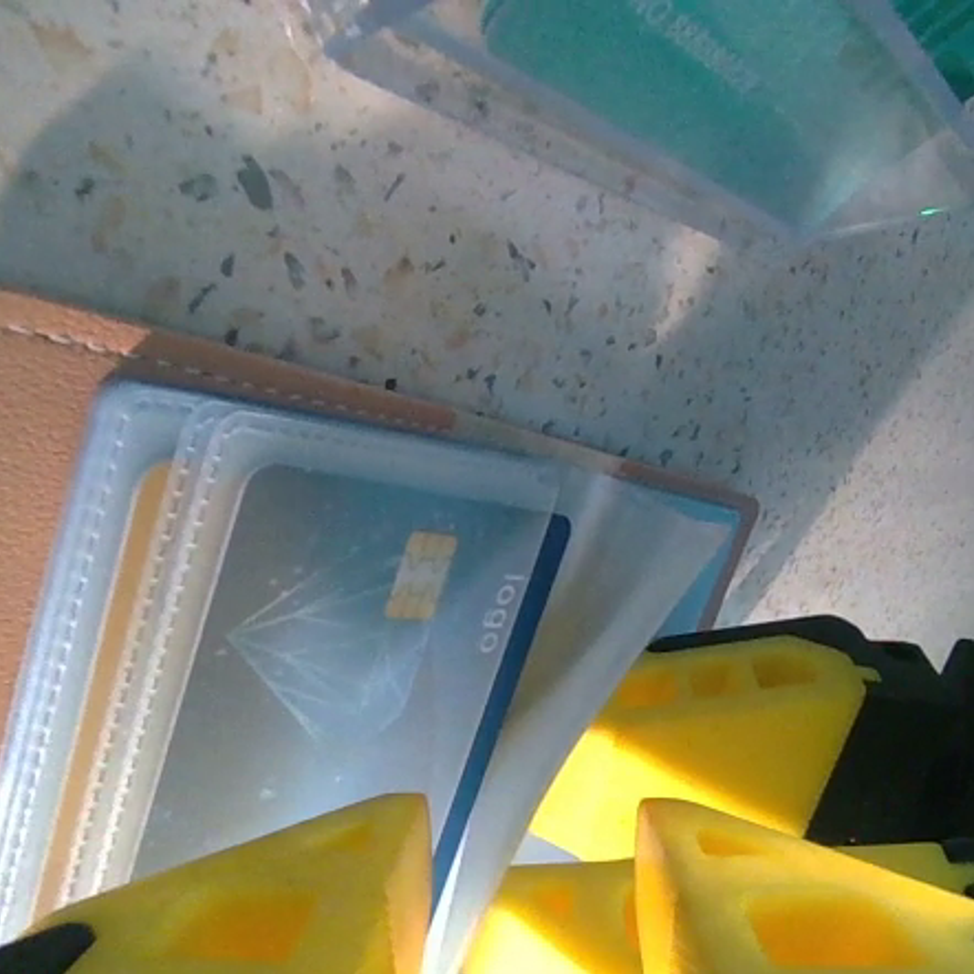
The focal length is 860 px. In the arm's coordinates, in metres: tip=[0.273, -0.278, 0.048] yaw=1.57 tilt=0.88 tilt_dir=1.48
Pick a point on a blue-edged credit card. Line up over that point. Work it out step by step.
Blue-edged credit card: pixel (333, 662)
Going straight down, the gripper lands at: (388, 742)
Error right in the picture ≈ -0.005 m
Error up in the picture ≈ 0.015 m
Picture right, in the arm's axes = (cos(yaw), sin(yaw)) = (cos(1.57), sin(1.57)) = (0.001, 1.000)
Picture up, in the arm's axes = (-sin(yaw), cos(yaw)) = (-1.000, 0.001)
Move = error right × picture right + error up × picture up = -0.005 × (0.001, 1.000) + 0.015 × (-1.000, 0.001) = (-0.015, -0.005) m
Target = tip + move = (0.273, -0.278) + (-0.015, -0.005) = (0.258, -0.283) m
Length of the move = √((-0.015)² + (-0.005)²) = 0.016 m
Lined up before the move (within 0.02 m)? 0.016 < 0.02, so yes
